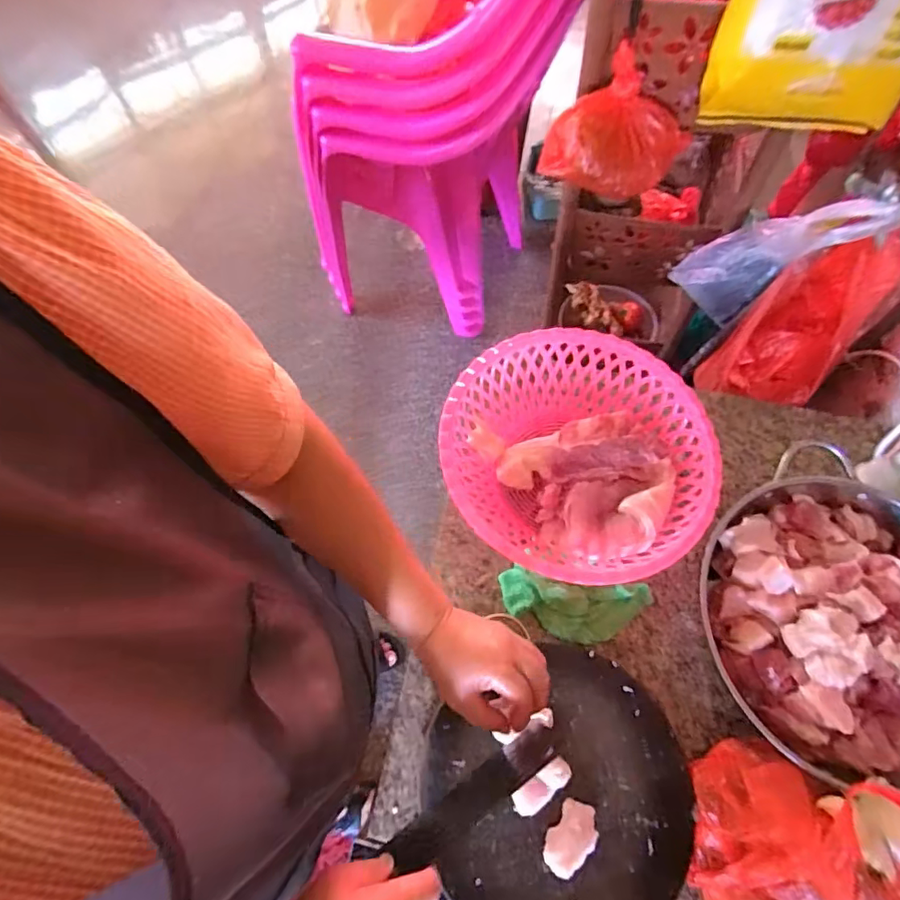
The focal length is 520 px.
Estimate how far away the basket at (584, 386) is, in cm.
62.3
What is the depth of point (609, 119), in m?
0.636
